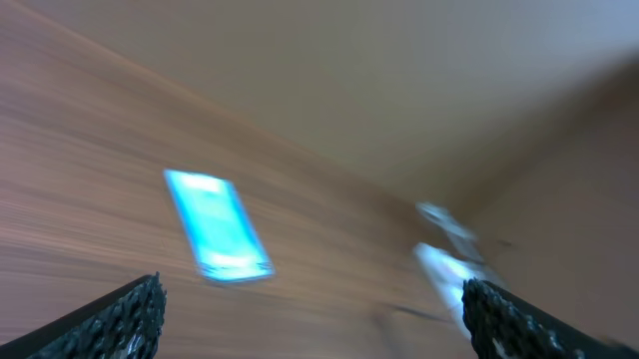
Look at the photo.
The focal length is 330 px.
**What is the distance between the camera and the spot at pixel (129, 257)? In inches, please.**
Approx. 10.6 inches.

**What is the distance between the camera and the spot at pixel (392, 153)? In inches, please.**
Approx. 31.4 inches.

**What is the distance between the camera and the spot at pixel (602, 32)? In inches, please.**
Approx. 28.1 inches.

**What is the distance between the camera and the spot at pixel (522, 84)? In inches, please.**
Approx. 29.6 inches.

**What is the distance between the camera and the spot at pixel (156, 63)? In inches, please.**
Approx. 20.6 inches.

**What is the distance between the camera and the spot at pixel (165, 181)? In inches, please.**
Approx. 14.3 inches.

